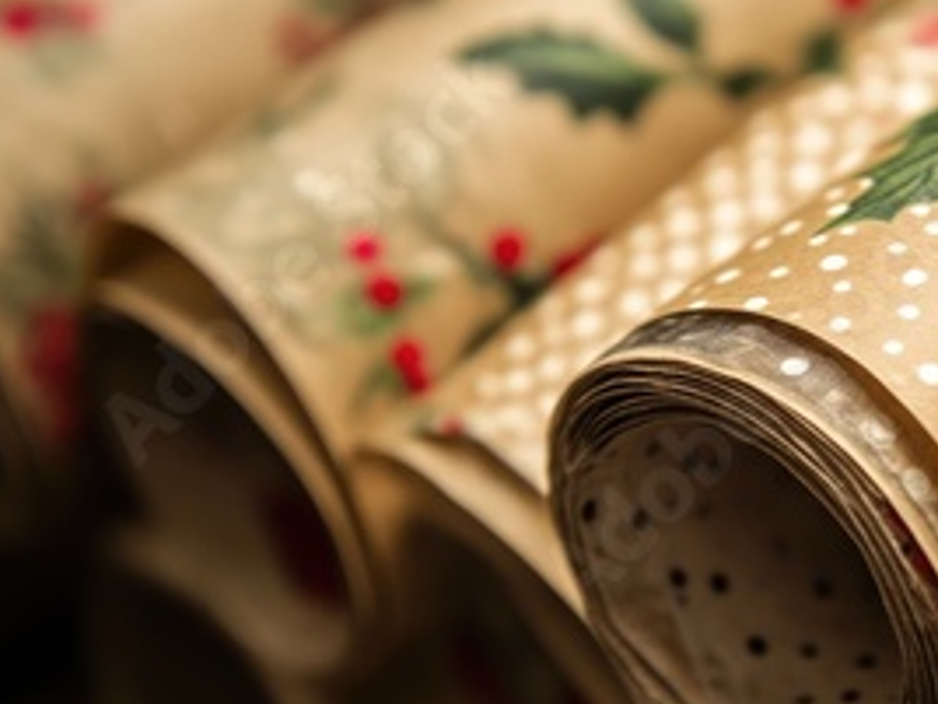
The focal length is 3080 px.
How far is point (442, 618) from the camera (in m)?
0.318
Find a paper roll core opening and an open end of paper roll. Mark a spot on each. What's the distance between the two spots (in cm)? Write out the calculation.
Paper roll core opening: pixel (740, 590), depth ≈ 28.0 cm
Open end of paper roll: pixel (225, 495), depth ≈ 33.2 cm
Gap in the image plane ≈ 5.7 cm
Depth gap = 33.2 - 28.0 = 5.2 cm
Distance = √(gap in the image plane² + depth gap²) = √(5.7² + 5.2²) = 7.7 cm
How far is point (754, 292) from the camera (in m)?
0.252
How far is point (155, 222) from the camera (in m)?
0.303
